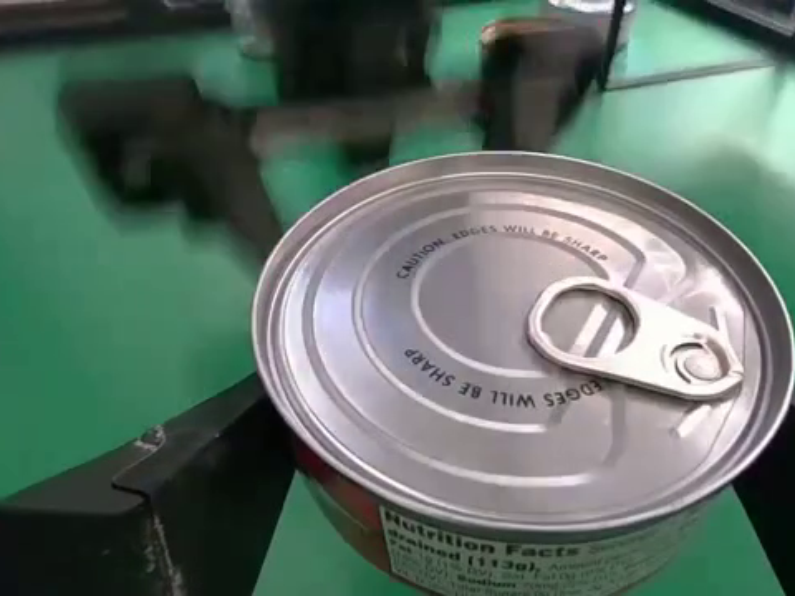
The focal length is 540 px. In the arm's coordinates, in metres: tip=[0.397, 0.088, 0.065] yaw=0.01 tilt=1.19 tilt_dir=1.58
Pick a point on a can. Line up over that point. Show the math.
Can: pixel (520, 373)
Spot straight below the gripper: (519, 390)
Gap right in the picture: about -0.003 m
Gap up in the picture: about -0.017 m (measured parallel to the ground, though from here the point appears above the landing spot)
Picture right, in the arm's axes = (cos(yaw), sin(yaw)) = (cos(0.01), sin(0.01)) = (1.000, 0.010)
Picture up, in the arm's axes = (-sin(yaw), cos(yaw)) = (-0.010, 1.000)
Move = gap right * picture right + gap up * picture up = -0.003 * (1.000, 0.010) + (-0.017) * (-0.010, 1.000) = (-0.003, -0.017) m
New position = tip + move = (0.397, 0.088) + (-0.003, -0.017) = (0.394, 0.071) m
Distance to move = sqrt((-0.003)^2 + (-0.017)^2) = 0.017 m
Lined up already (within 0.02 m)? 0.017 < 0.02, so yes
